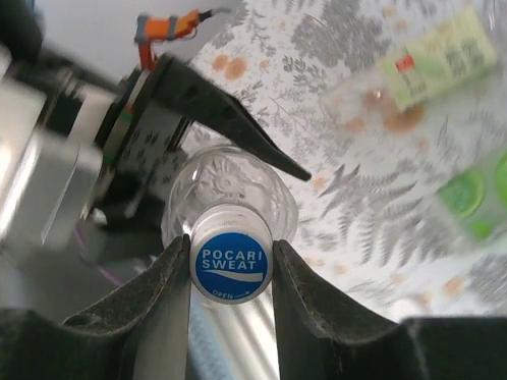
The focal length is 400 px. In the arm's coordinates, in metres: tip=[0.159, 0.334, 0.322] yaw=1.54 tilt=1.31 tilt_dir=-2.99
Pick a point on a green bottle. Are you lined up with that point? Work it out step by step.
Green bottle: at (499, 191)
Where the gripper would land if it went straight down: (233, 245)
Offset right in the image ≈ 0.091 m
Offset up in the image ≈ 0.088 m
Image right, in the arm's axes = (cos(yaw), sin(yaw)) = (cos(1.54), sin(1.54)) = (0.031, 1.000)
Image up, in the arm's axes = (-sin(yaw), cos(yaw)) = (-1.000, 0.031)
Move = offset right × image right + offset up × image up = 0.091 × (0.031, 1.000) + 0.088 × (-1.000, 0.031) = (-0.085, 0.094) m
Goal = tip + move = (0.159, 0.334) + (-0.085, 0.094) = (0.074, 0.428) m
Distance to move = √((-0.085)² + 0.094²) = 0.127 m
Lined up (within 0.02 m)? 0.127 ≥ 0.02, so no
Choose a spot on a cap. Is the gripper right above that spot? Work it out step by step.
Cap: at (230, 259)
Where the gripper would land if it went straight down: (233, 245)
Offset right in the image ≈ 0.016 m
Offset up in the image ≈ -0.013 m
Image right, in the arm's axes = (cos(yaw), sin(yaw)) = (cos(1.54), sin(1.54)) = (0.031, 1.000)
Image up, in the arm's axes = (-sin(yaw), cos(yaw)) = (-1.000, 0.031)
Move = offset right × image right + offset up × image up = 0.016 × (0.031, 1.000) + (-0.013) × (-1.000, 0.031) = (0.013, 0.016) m
Goal = tip + move = (0.159, 0.334) + (0.013, 0.016) = (0.172, 0.350) m
Distance to move = √(0.013² + 0.016²) = 0.021 m
Lined up (within 0.02 m)? 0.021 ≥ 0.02, so no
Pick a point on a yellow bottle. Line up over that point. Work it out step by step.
Yellow bottle: at (435, 58)
Where the gripper would land if it went straight down: (233, 245)
Offset right in the image ≈ 0.067 m
Offset up in the image ≈ 0.235 m
Image right, in the arm's axes = (cos(yaw), sin(yaw)) = (cos(1.54), sin(1.54)) = (0.031, 1.000)
Image up, in the arm's axes = (-sin(yaw), cos(yaw)) = (-1.000, 0.031)
Move = offset right × image right + offset up × image up = 0.067 × (0.031, 1.000) + 0.235 × (-1.000, 0.031) = (-0.233, 0.074) m
Goal = tip + move = (0.159, 0.334) + (-0.233, 0.074) = (-0.074, 0.408) m
Distance to move = √((-0.233)² + 0.074²) = 0.244 m
Already lined up (within 0.02 m)? 0.244 ≥ 0.02, so no
